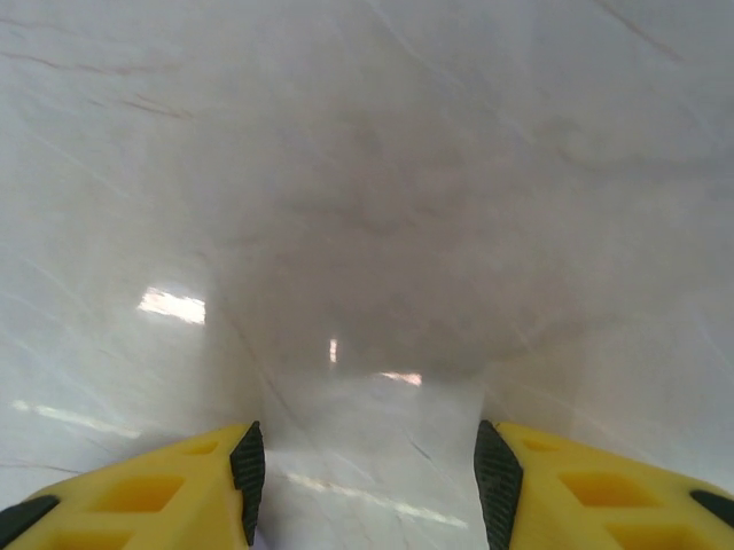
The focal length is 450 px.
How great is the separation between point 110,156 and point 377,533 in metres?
0.098

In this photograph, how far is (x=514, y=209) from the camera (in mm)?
74

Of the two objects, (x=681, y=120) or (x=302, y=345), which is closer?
(x=681, y=120)

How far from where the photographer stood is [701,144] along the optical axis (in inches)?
2.66

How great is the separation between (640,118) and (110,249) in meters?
0.091

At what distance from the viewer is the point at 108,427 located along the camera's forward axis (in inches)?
3.90

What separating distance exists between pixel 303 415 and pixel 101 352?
0.043 meters

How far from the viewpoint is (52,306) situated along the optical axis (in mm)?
88

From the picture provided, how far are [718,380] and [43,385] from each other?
135 mm

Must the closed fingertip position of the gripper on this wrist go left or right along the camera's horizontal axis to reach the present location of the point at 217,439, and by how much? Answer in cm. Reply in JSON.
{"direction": "left", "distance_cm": 2.7}

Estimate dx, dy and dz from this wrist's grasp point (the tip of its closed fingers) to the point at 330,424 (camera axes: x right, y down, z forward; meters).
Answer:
(-0.008, -0.004, 0.001)

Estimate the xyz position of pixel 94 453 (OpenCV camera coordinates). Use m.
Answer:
(-0.061, 0.041, 0.102)

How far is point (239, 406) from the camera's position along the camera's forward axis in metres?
0.094

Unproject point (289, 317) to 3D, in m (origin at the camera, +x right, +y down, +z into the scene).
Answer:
(-0.013, 0.008, 0.085)

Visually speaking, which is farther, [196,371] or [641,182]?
[196,371]

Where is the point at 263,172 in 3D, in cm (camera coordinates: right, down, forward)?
(-1.6, -1.7, 7.4)

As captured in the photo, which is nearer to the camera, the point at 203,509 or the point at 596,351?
the point at 203,509

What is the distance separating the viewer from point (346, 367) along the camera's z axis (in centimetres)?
8.8

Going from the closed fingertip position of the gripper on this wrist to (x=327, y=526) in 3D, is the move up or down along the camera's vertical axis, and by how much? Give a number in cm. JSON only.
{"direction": "down", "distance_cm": 2.4}

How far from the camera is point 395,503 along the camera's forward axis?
10.1cm

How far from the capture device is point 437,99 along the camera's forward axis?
0.068 metres

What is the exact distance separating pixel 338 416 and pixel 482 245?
1.79 inches

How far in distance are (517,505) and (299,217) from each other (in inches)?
2.28

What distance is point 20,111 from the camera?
0.074 meters

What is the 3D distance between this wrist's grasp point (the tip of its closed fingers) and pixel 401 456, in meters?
0.008
